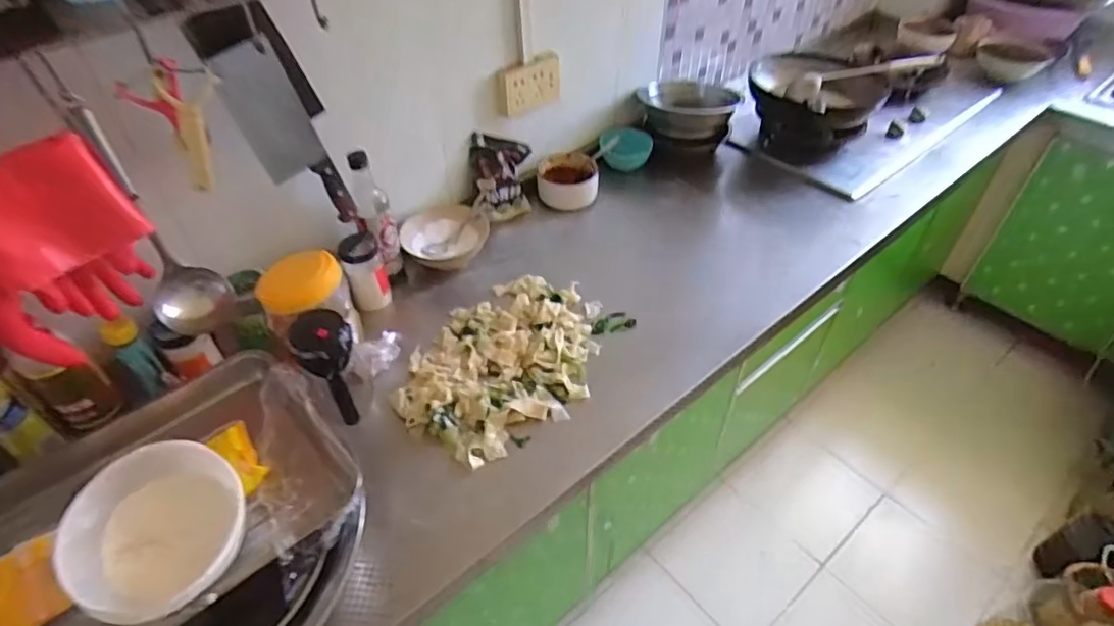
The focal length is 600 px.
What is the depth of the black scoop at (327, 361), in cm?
80.5
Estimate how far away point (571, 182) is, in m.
1.22
